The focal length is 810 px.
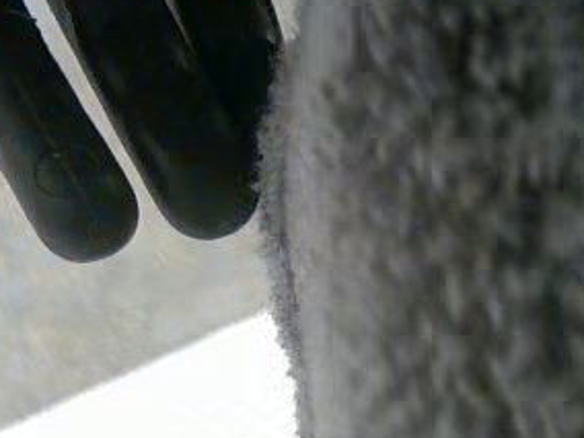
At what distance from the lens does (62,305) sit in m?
0.720

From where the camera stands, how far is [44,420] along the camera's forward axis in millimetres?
714

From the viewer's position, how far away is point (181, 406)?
657 mm

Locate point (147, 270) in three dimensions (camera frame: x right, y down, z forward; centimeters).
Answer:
(-13.1, 4.7, 73.4)

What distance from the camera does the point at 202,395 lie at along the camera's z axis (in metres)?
0.659

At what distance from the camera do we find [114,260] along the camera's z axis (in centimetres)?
72.4

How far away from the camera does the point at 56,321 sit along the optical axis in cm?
72.0

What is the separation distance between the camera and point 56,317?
2.361 ft

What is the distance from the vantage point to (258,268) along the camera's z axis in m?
0.765

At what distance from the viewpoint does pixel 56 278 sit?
71.3cm
